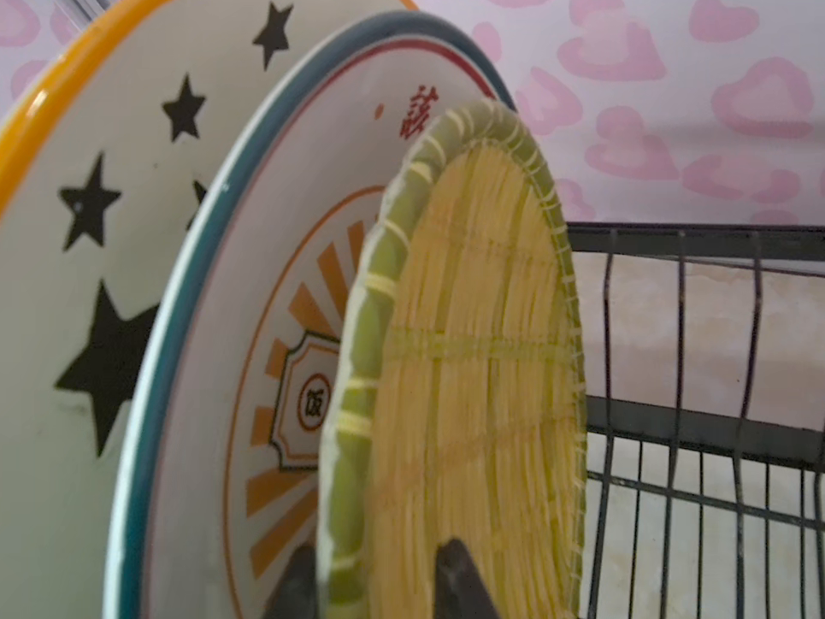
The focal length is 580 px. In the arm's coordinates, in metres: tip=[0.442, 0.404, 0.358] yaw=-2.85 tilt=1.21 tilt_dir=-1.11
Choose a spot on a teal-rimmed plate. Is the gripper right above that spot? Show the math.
Teal-rimmed plate: at (267, 282)
Going straight down, the gripper lands at: (392, 592)
Gap right in the picture ~ -0.009 m
Gap up in the picture ~ 0.041 m
Picture right, in the arm's axes = (cos(yaw), sin(yaw)) = (cos(-2.85), sin(-2.85)) = (-0.958, -0.287)
Picture up, in the arm's axes = (-sin(yaw), cos(yaw)) = (0.287, -0.958)
Move = gap right * picture right + gap up * picture up = -0.009 * (-0.958, -0.287) + 0.041 * (0.287, -0.958) = (0.020, -0.037) m
New position = tip + move = (0.442, 0.404) + (0.020, -0.037) = (0.462, 0.367) m
Distance to move = sqrt(0.020**2 + (-0.037)**2) = 0.042 m
Lined up (within 0.02 m)? 0.042 >= 0.02, so no
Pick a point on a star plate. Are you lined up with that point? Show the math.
Star plate: at (19, 355)
Going straight down, the gripper lands at: (392, 592)
Gap right in the picture ~ -0.030 m
Gap up in the picture ~ 0.018 m
Picture right, in the arm's axes = (cos(yaw), sin(yaw)) = (cos(-2.85), sin(-2.85)) = (-0.958, -0.287)
Picture up, in the arm's axes = (-sin(yaw), cos(yaw)) = (0.287, -0.958)
Move = gap right * picture right + gap up * picture up = -0.030 * (-0.958, -0.287) + 0.018 * (0.287, -0.958) = (0.034, -0.009) m
New position = tip + move = (0.442, 0.404) + (0.034, -0.009) = (0.476, 0.395) m
Distance to move = sqrt(0.034**2 + (-0.009)**2) = 0.035 m
Lined up (within 0.02 m)? 0.035 >= 0.02, so no
